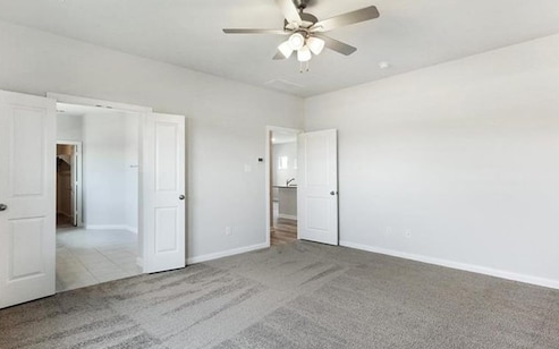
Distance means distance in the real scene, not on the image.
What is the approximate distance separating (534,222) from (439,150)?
1365 millimetres

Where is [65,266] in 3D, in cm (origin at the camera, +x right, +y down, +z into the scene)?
(-291, 125, 440)

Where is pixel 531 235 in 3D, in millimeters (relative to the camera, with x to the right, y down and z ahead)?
(2894, 692, 3615)

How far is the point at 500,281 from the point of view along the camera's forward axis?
146 inches

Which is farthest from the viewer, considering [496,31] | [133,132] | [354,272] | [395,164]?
[133,132]

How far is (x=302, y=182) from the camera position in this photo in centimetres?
607

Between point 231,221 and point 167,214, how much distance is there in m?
1.11

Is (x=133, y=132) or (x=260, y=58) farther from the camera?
(x=133, y=132)

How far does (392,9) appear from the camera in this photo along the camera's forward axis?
2.86m

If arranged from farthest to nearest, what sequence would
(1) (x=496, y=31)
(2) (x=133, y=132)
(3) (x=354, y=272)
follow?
(2) (x=133, y=132)
(3) (x=354, y=272)
(1) (x=496, y=31)

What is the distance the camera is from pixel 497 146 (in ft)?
12.6

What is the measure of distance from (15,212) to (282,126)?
12.9 feet

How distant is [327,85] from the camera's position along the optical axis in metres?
5.28

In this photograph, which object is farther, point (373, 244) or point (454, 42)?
point (373, 244)

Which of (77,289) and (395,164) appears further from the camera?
(395,164)

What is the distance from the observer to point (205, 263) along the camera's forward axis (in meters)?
4.52

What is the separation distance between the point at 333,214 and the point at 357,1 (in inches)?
143

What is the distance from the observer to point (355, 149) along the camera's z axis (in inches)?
211

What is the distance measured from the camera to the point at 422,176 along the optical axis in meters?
4.54

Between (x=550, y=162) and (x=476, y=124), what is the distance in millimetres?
885

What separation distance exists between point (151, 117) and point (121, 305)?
222cm

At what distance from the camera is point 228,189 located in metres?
5.01

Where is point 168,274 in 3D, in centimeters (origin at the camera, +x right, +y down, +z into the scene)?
(-139, 125, 403)
